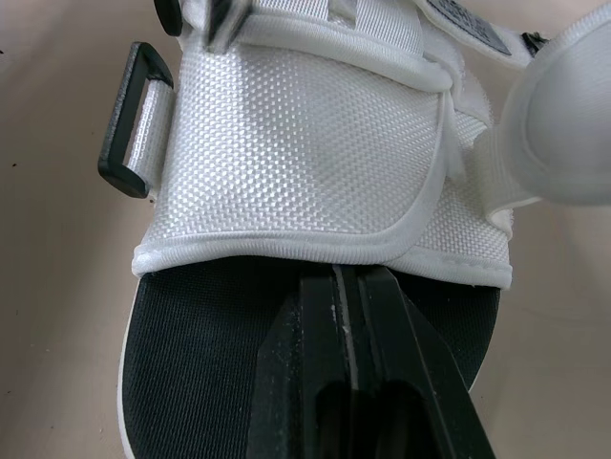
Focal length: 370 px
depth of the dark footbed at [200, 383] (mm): 81
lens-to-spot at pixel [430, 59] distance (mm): 106
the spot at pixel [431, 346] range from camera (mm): 61
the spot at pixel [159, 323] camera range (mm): 83
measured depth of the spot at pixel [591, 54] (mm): 71
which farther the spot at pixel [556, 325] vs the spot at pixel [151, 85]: spot at pixel [556, 325]
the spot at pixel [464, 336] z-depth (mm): 102
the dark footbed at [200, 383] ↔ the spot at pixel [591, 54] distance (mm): 103
